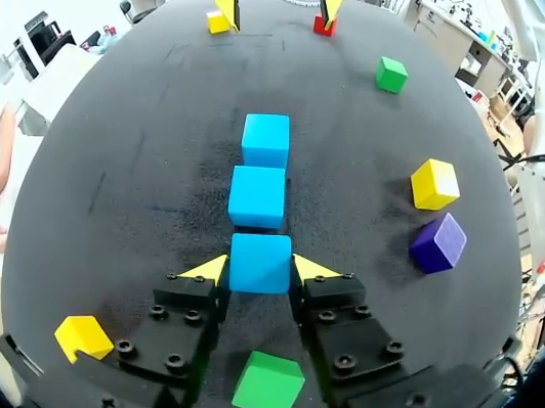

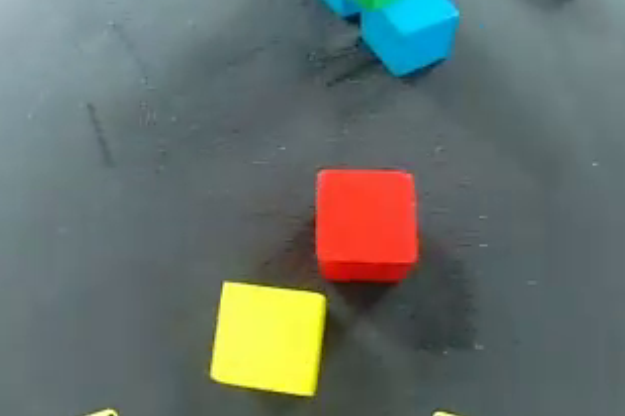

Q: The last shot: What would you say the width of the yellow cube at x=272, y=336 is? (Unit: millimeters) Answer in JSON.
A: {"answer_mm": 34}
